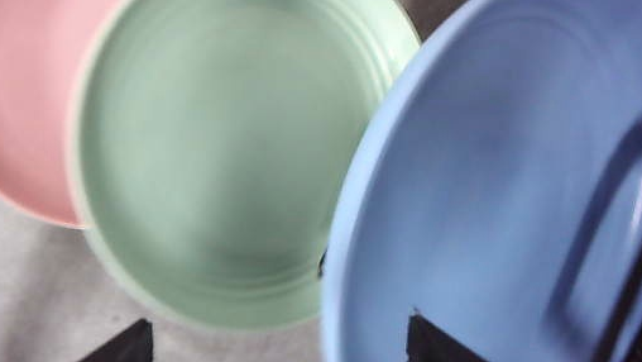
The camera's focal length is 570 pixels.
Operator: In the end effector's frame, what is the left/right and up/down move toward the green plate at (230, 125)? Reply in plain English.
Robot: Shift it 2.5 centimeters to the left and 0.0 centimeters up.
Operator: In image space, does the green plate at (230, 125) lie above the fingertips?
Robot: Yes.
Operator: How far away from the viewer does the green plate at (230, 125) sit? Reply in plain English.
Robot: Roughly 29.8 centimeters from the viewpoint.
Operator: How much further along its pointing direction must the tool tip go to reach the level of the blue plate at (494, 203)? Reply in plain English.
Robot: Approximately 10.2 centimeters.
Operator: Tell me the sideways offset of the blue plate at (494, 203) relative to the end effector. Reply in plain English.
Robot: Probably 8.4 centimeters to the right.
